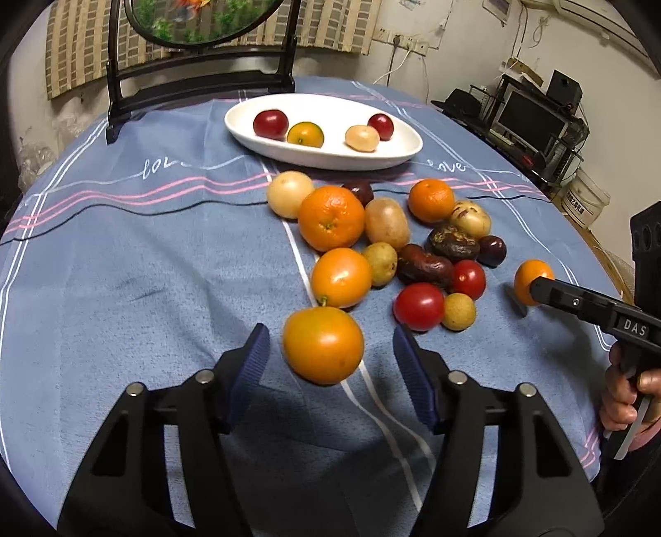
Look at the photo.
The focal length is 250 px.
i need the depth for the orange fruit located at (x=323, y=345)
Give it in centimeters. about 10.6 centimeters
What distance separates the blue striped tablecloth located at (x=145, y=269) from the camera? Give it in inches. about 5.2 inches
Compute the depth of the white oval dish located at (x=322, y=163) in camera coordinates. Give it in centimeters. about 22.3 centimeters
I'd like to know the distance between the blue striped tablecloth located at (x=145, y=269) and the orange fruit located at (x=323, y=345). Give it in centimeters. about 12.4 centimeters
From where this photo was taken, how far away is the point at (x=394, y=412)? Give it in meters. about 0.115 meters
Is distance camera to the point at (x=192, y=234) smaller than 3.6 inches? no
